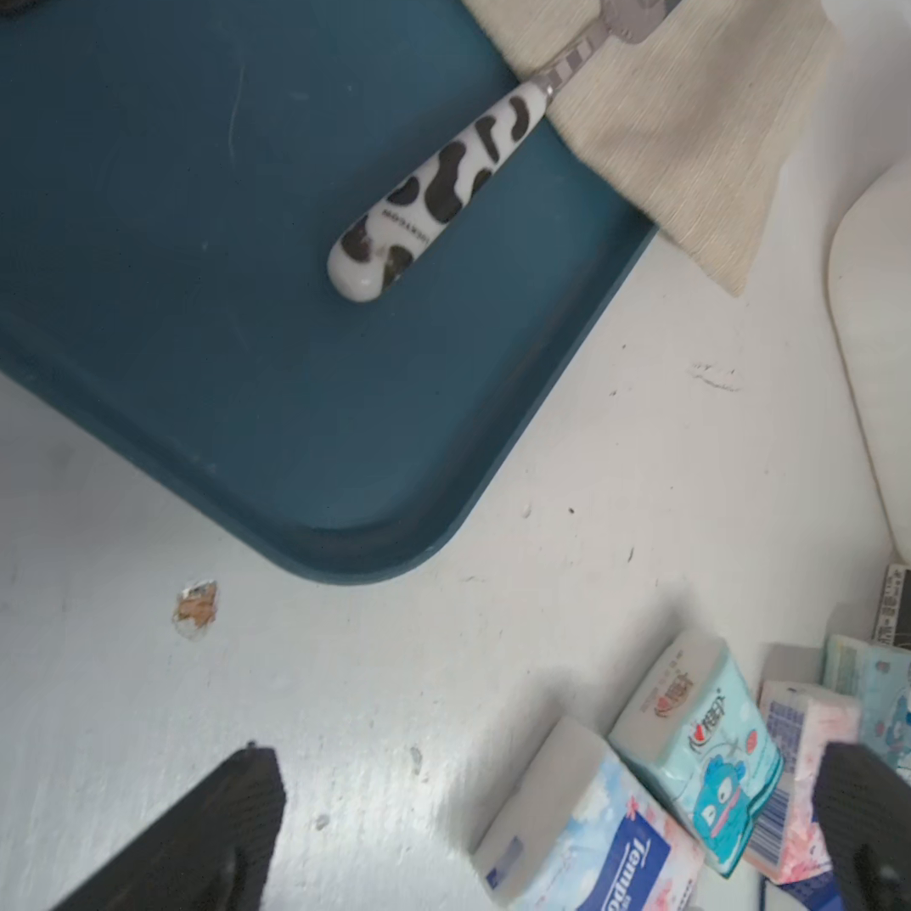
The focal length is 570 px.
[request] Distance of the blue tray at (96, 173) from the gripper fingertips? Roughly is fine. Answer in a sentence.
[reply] From the end effector fingertips to the blue tray at (96, 173) it is 138 millimetres.
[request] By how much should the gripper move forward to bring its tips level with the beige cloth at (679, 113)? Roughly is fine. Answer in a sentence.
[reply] The gripper's remaining advance to be level with the beige cloth at (679, 113) is 166 millimetres.
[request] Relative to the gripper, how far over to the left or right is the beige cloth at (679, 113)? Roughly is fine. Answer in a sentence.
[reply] Laterally, the beige cloth at (679, 113) lies away from the gripper tips by 60 millimetres to the right.
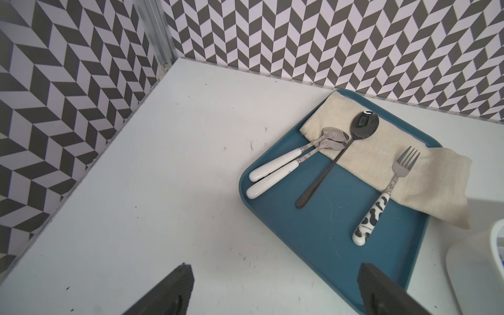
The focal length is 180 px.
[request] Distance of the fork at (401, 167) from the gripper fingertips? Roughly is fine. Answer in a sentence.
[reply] From the end effector fingertips to the fork at (401, 167) it is 288 millimetres.
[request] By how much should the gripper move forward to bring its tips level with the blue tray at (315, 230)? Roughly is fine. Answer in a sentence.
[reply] The gripper's remaining advance to be level with the blue tray at (315, 230) is 109 millimetres.
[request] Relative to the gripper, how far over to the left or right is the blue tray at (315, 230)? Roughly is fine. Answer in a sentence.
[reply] Laterally, the blue tray at (315, 230) lies away from the gripper tips by 68 millimetres to the right.
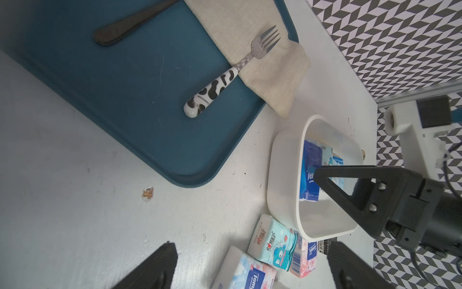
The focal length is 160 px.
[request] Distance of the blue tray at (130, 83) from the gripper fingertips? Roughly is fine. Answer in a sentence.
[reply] From the end effector fingertips to the blue tray at (130, 83) it is 156 millimetres.
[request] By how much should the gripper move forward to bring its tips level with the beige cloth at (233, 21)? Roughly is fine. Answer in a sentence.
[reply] The gripper's remaining advance to be level with the beige cloth at (233, 21) is 190 millimetres.
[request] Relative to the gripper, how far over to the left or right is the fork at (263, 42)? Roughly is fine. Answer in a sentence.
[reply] Laterally, the fork at (263, 42) lies away from the gripper tips by 32 millimetres to the right.
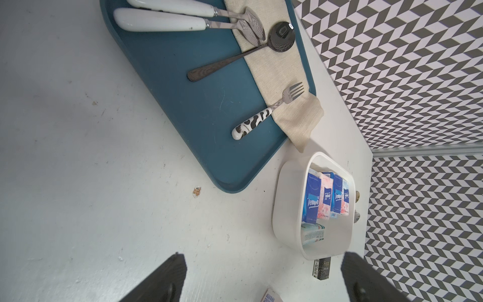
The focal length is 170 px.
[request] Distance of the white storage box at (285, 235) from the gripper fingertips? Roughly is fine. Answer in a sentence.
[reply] From the end effector fingertips to the white storage box at (285, 235) it is 197 millimetres.
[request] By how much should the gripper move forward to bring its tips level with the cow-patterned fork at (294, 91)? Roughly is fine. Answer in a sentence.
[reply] The gripper's remaining advance to be level with the cow-patterned fork at (294, 91) is 280 millimetres.
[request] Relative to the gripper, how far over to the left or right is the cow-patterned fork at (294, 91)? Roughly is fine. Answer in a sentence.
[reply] Laterally, the cow-patterned fork at (294, 91) lies away from the gripper tips by 80 millimetres to the right.
